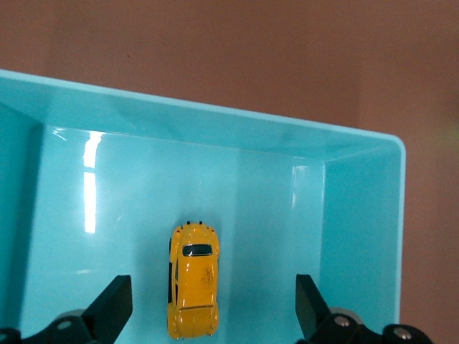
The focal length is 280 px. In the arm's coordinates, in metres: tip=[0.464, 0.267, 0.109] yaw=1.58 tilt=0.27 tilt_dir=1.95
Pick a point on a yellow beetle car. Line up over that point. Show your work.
Yellow beetle car: at (193, 244)
Going straight down, the gripper lands at: (197, 247)
Gap right in the picture ~ -0.003 m
Gap up in the picture ~ 0.003 m
Picture right, in the arm's axes = (cos(yaw), sin(yaw)) = (cos(1.58), sin(1.58)) = (-0.009, 1.000)
Picture up, in the arm's axes = (-sin(yaw), cos(yaw)) = (-1.000, -0.009)
Move = gap right * picture right + gap up * picture up = -0.003 * (-0.009, 1.000) + 0.003 * (-1.000, -0.009) = (-0.003, -0.003) m
Target = tip + move = (0.464, 0.267) + (-0.003, -0.003) = (0.461, 0.264) m
Length of the move = sqrt((-0.003)**2 + (-0.003)**2) = 0.004 m
Already lined up (within 0.02 m)? 0.004 < 0.02, so yes
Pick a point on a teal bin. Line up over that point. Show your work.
Teal bin: at (105, 168)
Going straight down, the gripper lands at: (197, 247)
Gap right in the picture ~ -0.080 m
Gap up in the picture ~ 0.072 m
Picture right, in the arm's axes = (cos(yaw), sin(yaw)) = (cos(1.58), sin(1.58)) = (-0.009, 1.000)
Picture up, in the arm's axes = (-sin(yaw), cos(yaw)) = (-1.000, -0.009)
Move = gap right * picture right + gap up * picture up = -0.080 * (-0.009, 1.000) + 0.072 * (-1.000, -0.009) = (-0.071, -0.081) m
Target = tip + move = (0.464, 0.267) + (-0.071, -0.081) = (0.393, 0.186) m
Length of the move = sqrt((-0.071)**2 + (-0.081)**2) = 0.108 m
Already lined up (within 0.02 m)? 0.108 >= 0.02, so no
